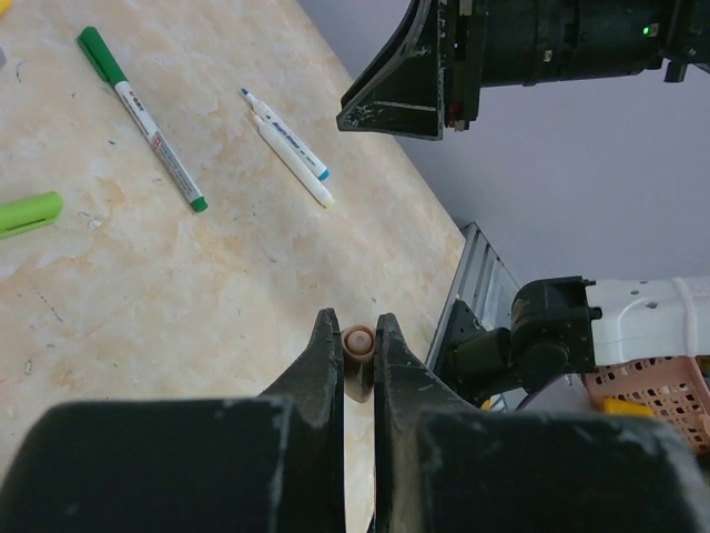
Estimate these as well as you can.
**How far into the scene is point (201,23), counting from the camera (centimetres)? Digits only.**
39.8

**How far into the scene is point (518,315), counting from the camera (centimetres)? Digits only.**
39.5

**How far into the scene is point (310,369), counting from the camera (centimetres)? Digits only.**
9.4

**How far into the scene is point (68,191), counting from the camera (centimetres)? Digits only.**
24.2

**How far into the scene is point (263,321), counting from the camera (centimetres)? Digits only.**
30.8

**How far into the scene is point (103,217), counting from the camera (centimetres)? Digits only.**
25.1

